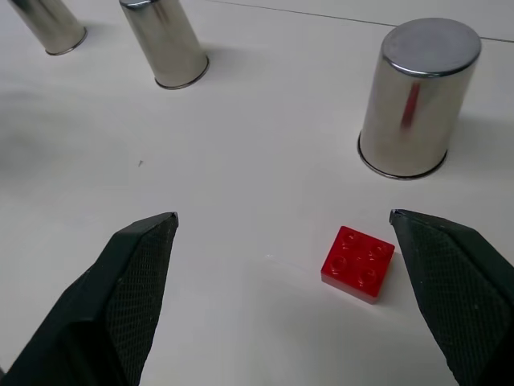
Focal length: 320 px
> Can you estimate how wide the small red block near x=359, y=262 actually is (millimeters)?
approximately 31 mm
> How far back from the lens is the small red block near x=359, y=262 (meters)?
approximately 0.170 m
